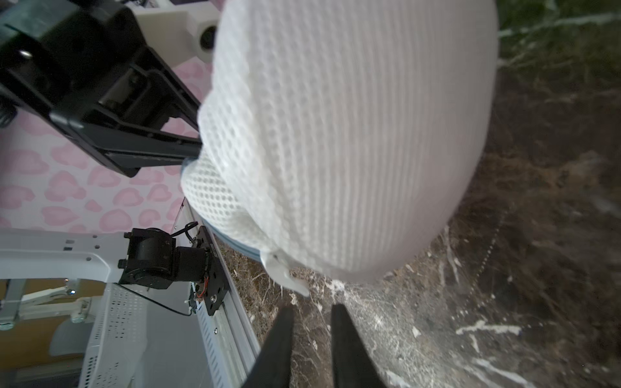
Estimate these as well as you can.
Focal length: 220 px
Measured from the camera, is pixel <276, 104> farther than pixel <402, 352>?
no
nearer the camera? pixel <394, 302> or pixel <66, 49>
pixel <66, 49>
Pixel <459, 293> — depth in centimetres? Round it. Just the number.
17
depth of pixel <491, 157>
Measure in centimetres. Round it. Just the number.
17
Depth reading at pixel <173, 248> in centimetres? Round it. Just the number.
42
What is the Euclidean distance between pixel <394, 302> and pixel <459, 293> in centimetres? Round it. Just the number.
5
